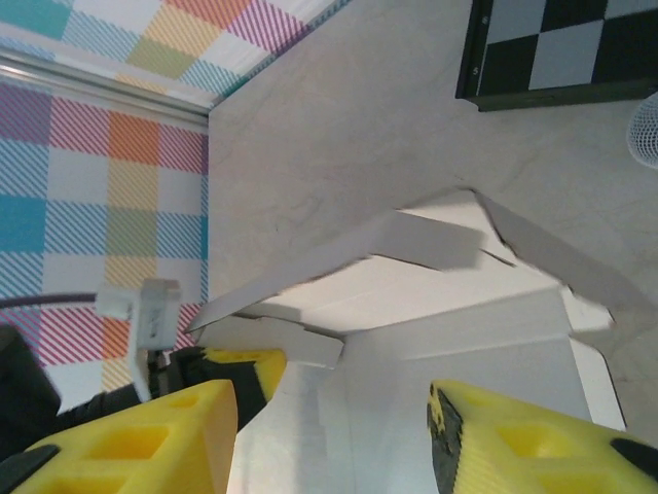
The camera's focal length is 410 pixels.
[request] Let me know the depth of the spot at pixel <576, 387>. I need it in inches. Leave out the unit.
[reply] 8.5
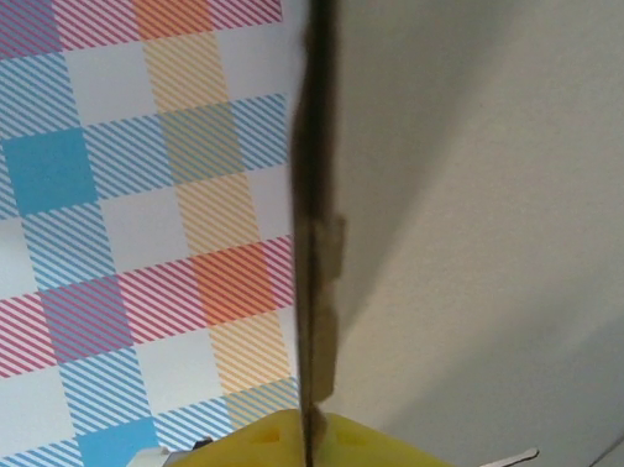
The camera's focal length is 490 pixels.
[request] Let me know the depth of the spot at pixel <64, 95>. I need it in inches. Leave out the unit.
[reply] 21.8
